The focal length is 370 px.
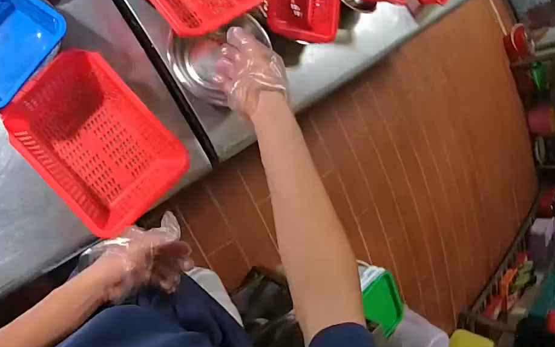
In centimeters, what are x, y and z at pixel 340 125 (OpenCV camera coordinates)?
(34.2, -24.8, 193.4)

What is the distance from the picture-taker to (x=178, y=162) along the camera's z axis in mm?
557

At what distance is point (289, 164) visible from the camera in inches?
17.02

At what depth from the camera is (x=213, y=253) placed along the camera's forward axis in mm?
1506

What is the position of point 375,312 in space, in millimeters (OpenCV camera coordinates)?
(418, 525, 1368)

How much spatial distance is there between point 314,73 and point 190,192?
849mm

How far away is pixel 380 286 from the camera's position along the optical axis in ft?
4.847

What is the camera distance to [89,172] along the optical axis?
55.7cm

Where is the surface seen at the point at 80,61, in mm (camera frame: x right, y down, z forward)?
(-311, -189, 525)

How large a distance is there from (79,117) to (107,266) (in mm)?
280

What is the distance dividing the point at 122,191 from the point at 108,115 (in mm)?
134

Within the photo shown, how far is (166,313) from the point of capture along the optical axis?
1.478 ft

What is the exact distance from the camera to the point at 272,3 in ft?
2.095

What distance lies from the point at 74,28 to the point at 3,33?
146mm

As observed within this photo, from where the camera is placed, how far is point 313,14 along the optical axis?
2.495 feet

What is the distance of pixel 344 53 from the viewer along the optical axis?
81.7cm
